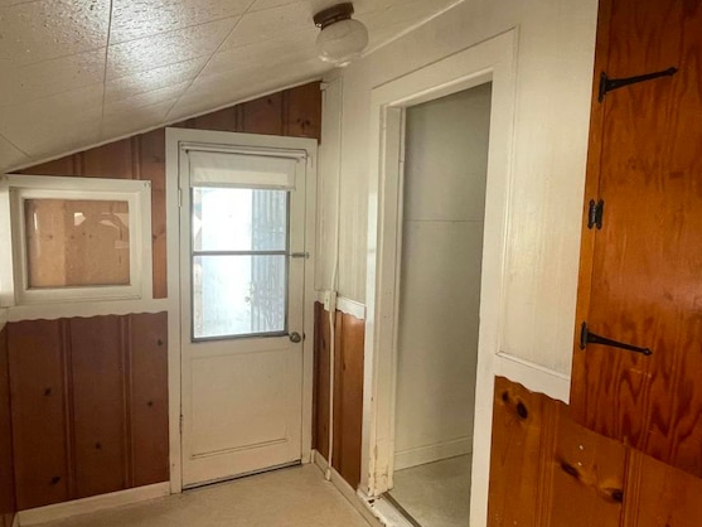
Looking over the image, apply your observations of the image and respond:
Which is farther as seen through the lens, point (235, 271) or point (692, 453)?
point (235, 271)

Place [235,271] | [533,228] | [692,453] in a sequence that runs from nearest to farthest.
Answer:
[692,453], [533,228], [235,271]

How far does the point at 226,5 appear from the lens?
1006 millimetres

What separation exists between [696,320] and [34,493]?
9.56 feet

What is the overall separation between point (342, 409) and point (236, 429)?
25.9 inches

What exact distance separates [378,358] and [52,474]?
1770 mm

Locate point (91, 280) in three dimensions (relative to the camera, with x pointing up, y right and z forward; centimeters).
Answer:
(-9, -134, 257)

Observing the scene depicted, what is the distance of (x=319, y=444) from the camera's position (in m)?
3.14

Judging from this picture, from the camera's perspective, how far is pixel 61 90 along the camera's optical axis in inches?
43.8

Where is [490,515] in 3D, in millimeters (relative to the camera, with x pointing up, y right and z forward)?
(-878, 487, 1772)

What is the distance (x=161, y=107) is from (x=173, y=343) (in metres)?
1.31

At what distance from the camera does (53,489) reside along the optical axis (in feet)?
8.31

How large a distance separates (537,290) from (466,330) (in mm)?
1451

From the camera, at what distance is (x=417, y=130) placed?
2.61 meters

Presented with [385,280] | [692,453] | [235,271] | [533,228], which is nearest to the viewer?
[692,453]

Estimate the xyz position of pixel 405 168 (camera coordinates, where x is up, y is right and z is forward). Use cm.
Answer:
(48, 27, 256)

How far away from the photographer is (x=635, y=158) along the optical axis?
1098 mm

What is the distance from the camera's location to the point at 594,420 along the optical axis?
3.94 feet

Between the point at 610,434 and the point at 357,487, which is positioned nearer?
the point at 610,434

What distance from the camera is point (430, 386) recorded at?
2.89 meters

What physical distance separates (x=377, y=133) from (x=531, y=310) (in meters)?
1.20

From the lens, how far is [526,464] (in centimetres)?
163

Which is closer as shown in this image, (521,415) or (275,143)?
(521,415)
